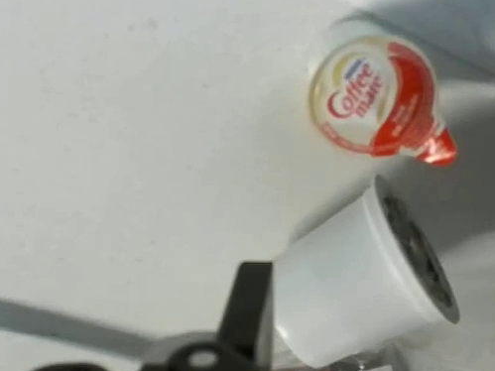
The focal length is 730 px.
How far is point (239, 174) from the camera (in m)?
0.224
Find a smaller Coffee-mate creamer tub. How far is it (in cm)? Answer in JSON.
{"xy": [371, 92], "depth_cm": 19.1}
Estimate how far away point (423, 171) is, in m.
0.234
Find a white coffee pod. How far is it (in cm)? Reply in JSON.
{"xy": [362, 291], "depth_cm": 20.0}
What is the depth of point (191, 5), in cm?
20.1
